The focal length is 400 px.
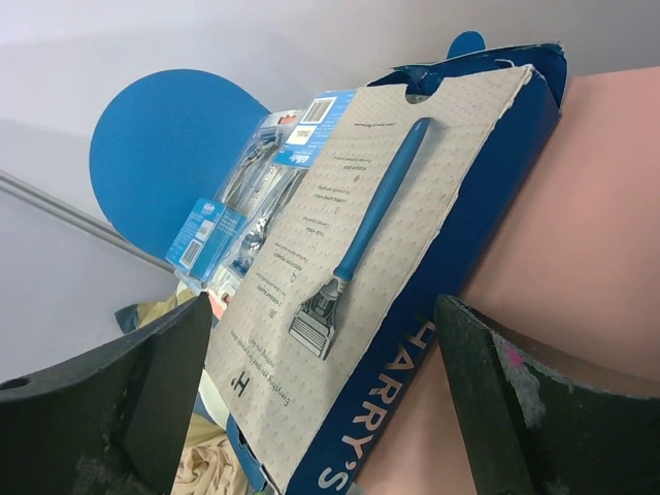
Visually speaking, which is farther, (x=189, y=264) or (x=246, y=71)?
(x=246, y=71)

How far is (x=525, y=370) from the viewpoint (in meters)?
0.083

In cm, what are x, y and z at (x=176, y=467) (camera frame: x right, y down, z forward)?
(-4.4, 6.3, 11.5)

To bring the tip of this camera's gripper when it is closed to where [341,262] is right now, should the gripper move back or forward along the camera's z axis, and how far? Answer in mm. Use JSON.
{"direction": "forward", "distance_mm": 25}

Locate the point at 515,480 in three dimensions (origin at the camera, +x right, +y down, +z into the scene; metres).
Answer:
(0.041, 0.051, 0.088)

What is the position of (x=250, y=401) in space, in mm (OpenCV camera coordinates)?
(-35, 68, 178)

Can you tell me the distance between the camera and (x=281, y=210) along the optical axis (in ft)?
0.950

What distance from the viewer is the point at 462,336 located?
12.1 cm

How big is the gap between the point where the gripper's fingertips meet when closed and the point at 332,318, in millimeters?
18

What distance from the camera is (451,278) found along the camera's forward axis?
15.9 cm

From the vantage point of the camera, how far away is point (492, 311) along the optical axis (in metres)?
0.156

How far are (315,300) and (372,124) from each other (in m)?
0.104

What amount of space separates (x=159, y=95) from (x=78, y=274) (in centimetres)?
69.5

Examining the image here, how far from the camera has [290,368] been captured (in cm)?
16.9

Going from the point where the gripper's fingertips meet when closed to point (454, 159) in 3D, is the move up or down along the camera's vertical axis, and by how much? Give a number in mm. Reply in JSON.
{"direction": "up", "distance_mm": 56}

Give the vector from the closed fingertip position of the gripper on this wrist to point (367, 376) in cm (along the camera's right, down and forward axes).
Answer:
(1.7, 2.7, 0.1)

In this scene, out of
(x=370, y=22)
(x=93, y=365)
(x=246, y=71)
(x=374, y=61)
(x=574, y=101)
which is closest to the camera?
(x=93, y=365)

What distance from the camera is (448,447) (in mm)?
143

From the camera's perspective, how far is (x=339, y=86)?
0.515 meters

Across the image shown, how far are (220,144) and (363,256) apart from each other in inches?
12.14

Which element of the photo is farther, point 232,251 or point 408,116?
point 232,251

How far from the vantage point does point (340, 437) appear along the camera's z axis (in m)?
0.150

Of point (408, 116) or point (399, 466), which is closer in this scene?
point (399, 466)

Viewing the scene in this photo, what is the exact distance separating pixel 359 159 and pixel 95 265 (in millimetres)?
925

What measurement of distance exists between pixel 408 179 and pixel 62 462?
14.9 centimetres

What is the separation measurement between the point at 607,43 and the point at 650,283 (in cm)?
38.1

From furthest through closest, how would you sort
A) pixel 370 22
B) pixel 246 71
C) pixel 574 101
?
pixel 246 71 > pixel 370 22 > pixel 574 101
